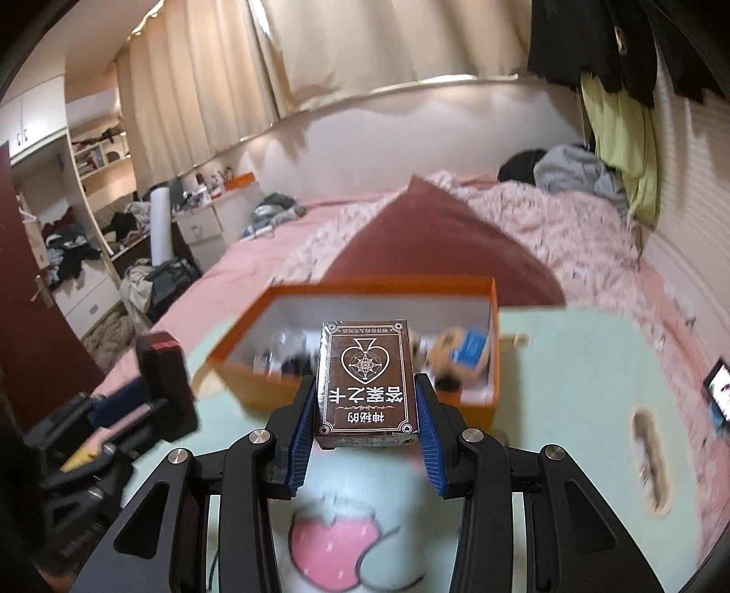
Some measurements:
Along the viewing direction, how far away is the point at (389, 309), in centimetres? Number only.
27.8
What distance separates the point at (137, 309) from the camera, in centimetres? Number only.
138.7
How far from the camera would you say the point at (242, 90) is, in centimetres? Number only.
109.4
Estimate depth: the point at (367, 323). (Unit: centimetres) Number only.
12.9
In the actual world, the point at (466, 198) is how far from the point at (389, 309), in centimetres? Number only.
81.6
From this vantage point, how far off is the point at (143, 267), in centimetres? Number only.
139.8
Could you estimate how far the point at (425, 271) is from the camera, in centimetres? Number only.
32.4
Quick one: depth of the point at (466, 198), in centimetres? Number only.
90.3
